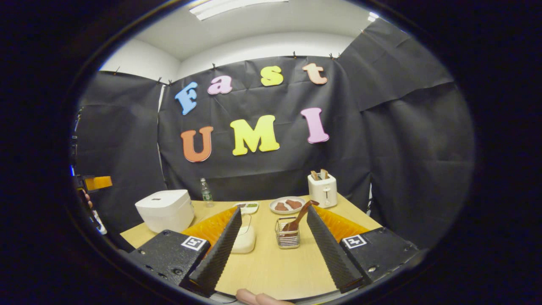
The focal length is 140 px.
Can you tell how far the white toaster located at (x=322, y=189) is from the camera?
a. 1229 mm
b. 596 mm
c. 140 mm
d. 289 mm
b
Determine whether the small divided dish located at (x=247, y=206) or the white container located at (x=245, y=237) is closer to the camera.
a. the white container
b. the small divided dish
a
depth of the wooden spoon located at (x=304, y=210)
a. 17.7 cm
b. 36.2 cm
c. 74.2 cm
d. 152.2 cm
b
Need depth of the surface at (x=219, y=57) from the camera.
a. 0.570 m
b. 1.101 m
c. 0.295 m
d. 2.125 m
b
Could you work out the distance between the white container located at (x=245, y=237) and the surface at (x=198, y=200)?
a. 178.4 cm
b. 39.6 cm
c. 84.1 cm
c
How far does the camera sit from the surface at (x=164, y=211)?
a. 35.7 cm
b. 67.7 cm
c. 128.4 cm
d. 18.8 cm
a
